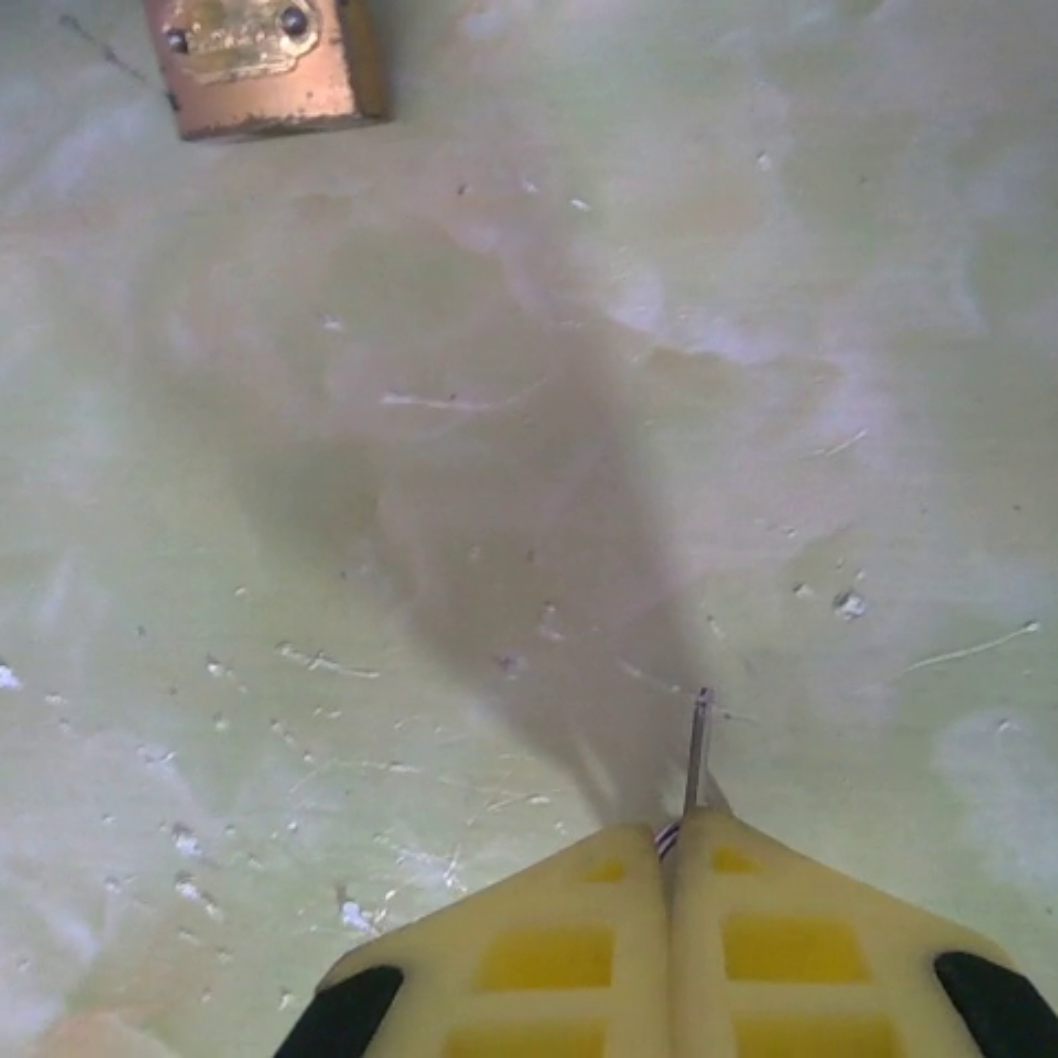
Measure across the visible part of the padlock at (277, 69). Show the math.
Actual span ≈ 3.1 cm
Edges: (162, 69), (384, 69)
Apparent span = 384 - 162 = 222 px
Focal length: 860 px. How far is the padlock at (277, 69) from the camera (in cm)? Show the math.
Distance = focal length * actual span / apparent span = 860 * 3.1 / 222 = 12.0 cm
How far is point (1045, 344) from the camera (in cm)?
9.8
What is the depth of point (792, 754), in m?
0.099
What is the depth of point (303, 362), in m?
0.123
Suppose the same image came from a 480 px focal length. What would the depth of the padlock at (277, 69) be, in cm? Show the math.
Distance = focal length * actual span / apparent span = 480 * 3.1 / 222 = 6.7 cm
